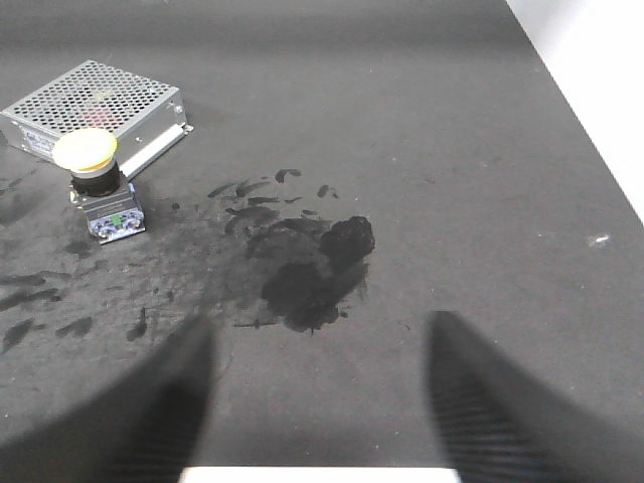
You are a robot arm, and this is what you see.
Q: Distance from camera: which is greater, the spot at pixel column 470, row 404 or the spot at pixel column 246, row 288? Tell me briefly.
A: Probably the spot at pixel column 246, row 288.
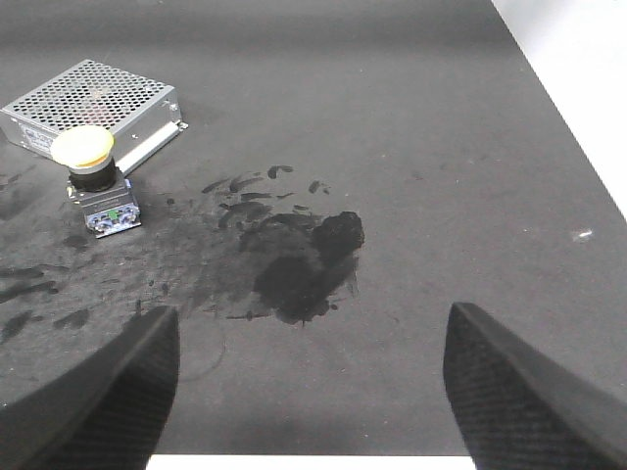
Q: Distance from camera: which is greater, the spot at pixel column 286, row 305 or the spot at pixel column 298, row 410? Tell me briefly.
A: Probably the spot at pixel column 286, row 305.
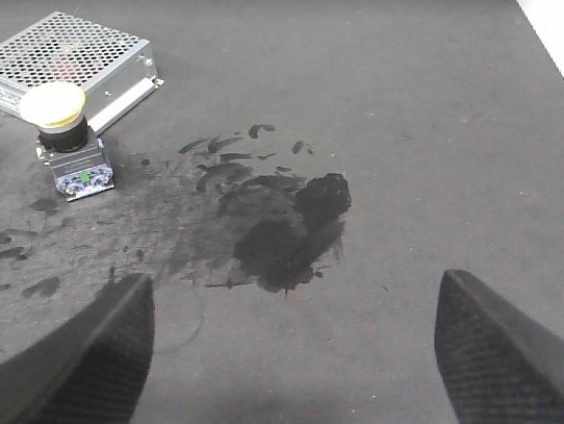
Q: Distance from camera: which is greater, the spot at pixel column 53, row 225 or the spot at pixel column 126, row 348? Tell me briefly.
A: Probably the spot at pixel column 53, row 225.
